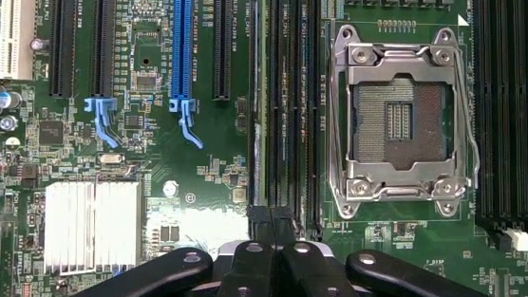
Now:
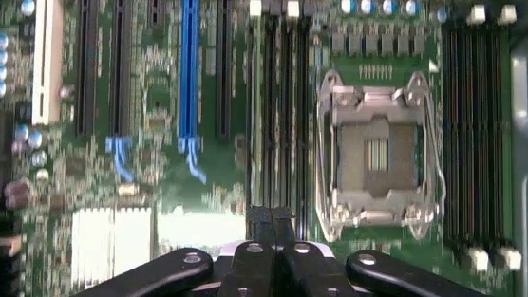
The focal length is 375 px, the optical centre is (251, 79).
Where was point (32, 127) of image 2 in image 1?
[0, 85]
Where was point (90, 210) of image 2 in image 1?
[67, 183]
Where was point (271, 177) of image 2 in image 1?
[277, 146]
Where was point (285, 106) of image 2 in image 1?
[293, 64]
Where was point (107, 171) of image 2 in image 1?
[88, 138]
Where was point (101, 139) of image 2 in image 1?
[80, 101]
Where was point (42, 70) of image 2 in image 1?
[10, 19]
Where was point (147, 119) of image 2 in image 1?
[134, 77]
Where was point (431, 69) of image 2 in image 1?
[460, 24]
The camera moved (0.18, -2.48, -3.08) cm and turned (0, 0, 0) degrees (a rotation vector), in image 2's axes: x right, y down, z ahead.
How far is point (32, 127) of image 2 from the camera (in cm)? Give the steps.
Match in image 1: (0, 85)
Lens distortion: small
With the camera's turn undone = (0, 85) rotated by (0, 0, 0) degrees = (0, 85)
Disparity in y = 85 - 127 = -42 px
Pixels from centre = 85 - 79 = 6 px
Depth = (focal length * move down - pixels from centre * move ahead) / disparity = (375 * (-2.48) - 6 * (-3.08)) / (-42) = (-930 - (-18.48)) / (-42) = -911.52 / (-42) = 21.7 cm
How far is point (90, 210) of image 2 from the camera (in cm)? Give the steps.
Match in image 1: (67, 183)
Lens distortion: small
With the camera's turn undone = (67, 183) rotated by (0, 0, 0) degrees = (67, 183)
Disparity in y = 183 - 210 = -27 px
Pixels from centre = 183 - 79 = 104 px
Depth = (focal length * move down - pixels from centre * move ahead) / disparity = (375 * (-2.48) - 104 * (-3.08)) / (-27) = (-930 - (-320.32)) / (-27) = -609.68 / (-27) = 22.6 cm
